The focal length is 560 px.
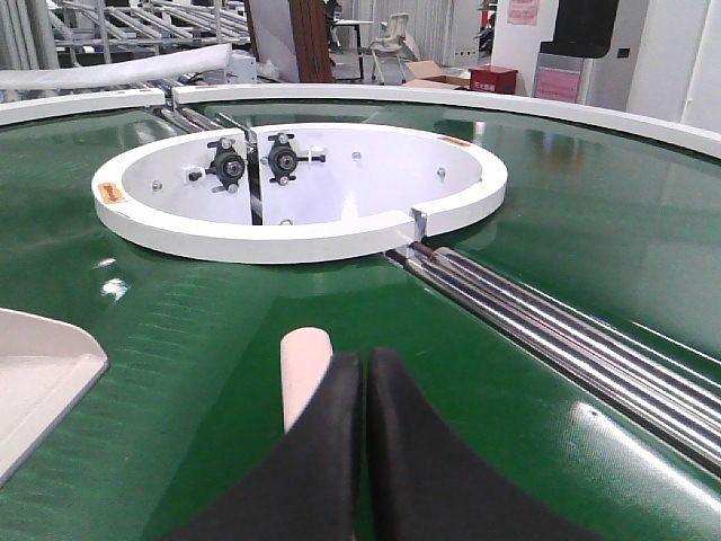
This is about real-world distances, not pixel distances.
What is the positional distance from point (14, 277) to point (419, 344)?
1.479 feet

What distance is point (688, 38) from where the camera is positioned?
10.373ft

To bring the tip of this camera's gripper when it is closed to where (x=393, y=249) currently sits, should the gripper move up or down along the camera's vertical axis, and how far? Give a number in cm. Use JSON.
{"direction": "up", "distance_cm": 3.3}

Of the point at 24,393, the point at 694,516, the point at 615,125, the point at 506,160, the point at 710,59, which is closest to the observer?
the point at 694,516

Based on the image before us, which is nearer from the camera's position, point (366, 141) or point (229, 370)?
point (229, 370)

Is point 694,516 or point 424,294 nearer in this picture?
point 694,516

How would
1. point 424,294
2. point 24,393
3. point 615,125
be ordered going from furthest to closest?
1. point 615,125
2. point 424,294
3. point 24,393

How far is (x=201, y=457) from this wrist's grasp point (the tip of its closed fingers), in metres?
0.309

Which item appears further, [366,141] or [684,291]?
[366,141]

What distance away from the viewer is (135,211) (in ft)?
2.283

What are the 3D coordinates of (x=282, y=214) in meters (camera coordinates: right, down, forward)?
(-0.168, -0.081, 1.193)

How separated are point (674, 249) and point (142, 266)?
25.90 inches

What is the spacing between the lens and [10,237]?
28.00 inches

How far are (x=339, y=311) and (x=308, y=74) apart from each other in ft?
5.537

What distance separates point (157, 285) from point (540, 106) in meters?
1.210

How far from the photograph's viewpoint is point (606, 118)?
1.356m

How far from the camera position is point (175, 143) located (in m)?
0.998

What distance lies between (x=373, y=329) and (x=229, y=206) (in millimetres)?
654

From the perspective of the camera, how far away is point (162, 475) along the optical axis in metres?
0.371

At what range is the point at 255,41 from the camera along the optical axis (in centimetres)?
235.1

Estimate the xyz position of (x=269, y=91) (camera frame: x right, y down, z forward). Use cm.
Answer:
(-26.5, -47.0, 163.2)

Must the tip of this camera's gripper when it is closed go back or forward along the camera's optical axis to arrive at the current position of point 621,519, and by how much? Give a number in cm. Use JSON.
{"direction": "forward", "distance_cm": 22.7}

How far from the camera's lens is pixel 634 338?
1.740 feet

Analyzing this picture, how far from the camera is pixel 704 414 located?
1.428 ft

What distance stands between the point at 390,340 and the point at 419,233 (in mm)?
223

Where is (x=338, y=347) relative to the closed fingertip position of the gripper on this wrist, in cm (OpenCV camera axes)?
(-2.0, 5.7, 38.8)

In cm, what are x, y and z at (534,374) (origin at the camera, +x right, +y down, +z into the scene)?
(14.8, 10.4, 47.7)
